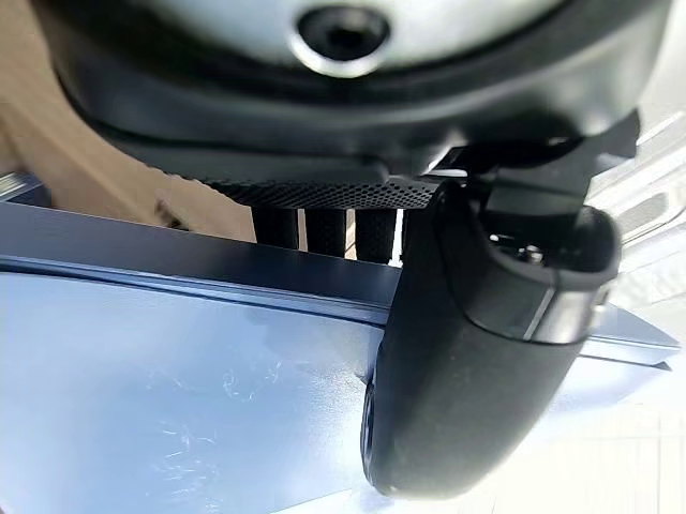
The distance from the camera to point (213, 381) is 12 centimeters.
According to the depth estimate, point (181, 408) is 13 centimeters from the camera.
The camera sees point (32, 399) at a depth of 12 centimeters.
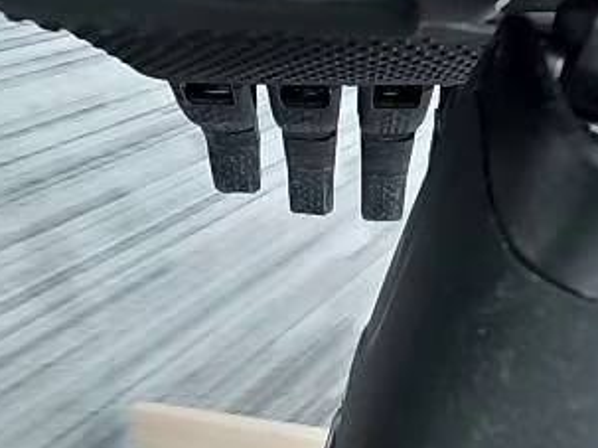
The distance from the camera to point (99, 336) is 72 centimeters.
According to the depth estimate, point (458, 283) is 6 centimeters from the camera.
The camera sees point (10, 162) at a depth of 68 centimeters.
